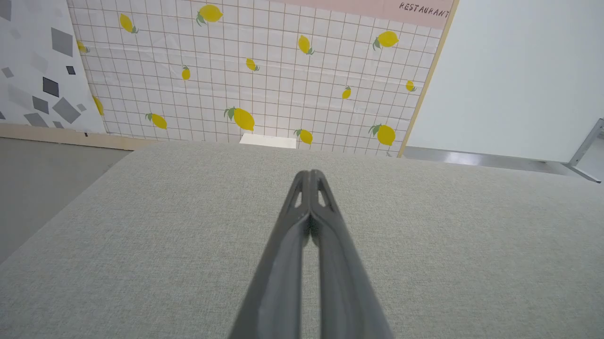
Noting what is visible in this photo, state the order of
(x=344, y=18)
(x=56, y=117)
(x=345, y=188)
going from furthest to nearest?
(x=56, y=117) > (x=344, y=18) > (x=345, y=188)

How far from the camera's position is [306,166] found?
1.263ft

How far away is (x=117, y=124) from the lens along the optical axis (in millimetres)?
925

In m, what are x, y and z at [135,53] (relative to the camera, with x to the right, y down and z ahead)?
(-0.579, -0.379, 0.784)

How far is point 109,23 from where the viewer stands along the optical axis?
0.731 m

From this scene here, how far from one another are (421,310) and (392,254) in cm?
5.9

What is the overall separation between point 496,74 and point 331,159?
1094mm

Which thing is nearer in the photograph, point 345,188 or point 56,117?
point 345,188

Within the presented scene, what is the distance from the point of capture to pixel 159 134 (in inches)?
37.63

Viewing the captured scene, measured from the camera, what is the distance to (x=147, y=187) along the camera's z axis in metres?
0.310

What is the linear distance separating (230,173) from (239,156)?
59 millimetres

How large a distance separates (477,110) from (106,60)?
1595mm

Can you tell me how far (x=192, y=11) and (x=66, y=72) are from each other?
54.3cm

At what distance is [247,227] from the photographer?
26.0 cm

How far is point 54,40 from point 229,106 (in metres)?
0.630

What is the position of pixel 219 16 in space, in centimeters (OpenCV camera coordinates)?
(-26.3, -47.2, 73.6)

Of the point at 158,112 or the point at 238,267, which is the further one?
the point at 158,112

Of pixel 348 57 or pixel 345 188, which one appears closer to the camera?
pixel 345 188

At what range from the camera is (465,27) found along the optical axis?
911 mm

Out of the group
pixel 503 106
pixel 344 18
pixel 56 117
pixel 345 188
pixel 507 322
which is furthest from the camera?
pixel 503 106

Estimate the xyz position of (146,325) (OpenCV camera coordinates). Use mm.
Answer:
(-120, 128, 171)

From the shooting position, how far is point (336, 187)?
341 mm

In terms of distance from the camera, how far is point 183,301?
189 mm
